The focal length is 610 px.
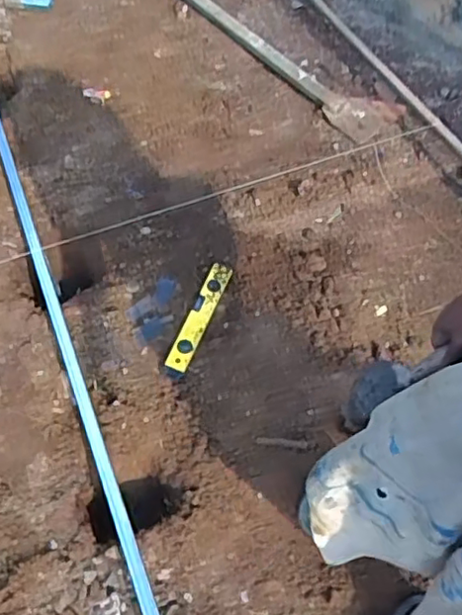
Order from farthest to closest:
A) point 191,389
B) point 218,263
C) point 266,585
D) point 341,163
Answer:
1. point 341,163
2. point 218,263
3. point 191,389
4. point 266,585

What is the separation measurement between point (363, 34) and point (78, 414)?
1376mm

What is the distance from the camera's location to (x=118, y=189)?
1584 mm

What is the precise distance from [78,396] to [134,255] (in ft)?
1.214

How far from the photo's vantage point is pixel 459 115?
1690 mm

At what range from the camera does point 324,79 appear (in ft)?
5.790

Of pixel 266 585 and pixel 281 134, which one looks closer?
pixel 266 585

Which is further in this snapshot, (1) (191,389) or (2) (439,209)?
(2) (439,209)

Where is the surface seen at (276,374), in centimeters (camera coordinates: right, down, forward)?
(9.7, 14.5, 132.5)

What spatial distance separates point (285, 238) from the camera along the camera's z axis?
152.8cm

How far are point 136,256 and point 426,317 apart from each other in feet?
2.250

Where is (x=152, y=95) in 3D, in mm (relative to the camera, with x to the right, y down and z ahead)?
(-222, -595, 1729)

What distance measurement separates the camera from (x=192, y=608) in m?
1.113

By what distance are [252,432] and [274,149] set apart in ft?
2.565

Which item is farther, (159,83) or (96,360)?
(159,83)

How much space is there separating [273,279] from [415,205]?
419 millimetres

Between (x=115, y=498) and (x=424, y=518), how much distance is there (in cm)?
70.2

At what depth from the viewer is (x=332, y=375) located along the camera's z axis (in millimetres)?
1316

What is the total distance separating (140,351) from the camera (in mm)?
1368

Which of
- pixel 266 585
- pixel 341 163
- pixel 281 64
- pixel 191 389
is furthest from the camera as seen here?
pixel 281 64

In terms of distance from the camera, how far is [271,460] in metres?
1.235

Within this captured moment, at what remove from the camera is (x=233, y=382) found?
1326 millimetres

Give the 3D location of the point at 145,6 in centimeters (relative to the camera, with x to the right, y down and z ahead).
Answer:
(-26.1, -91.4, 187.2)
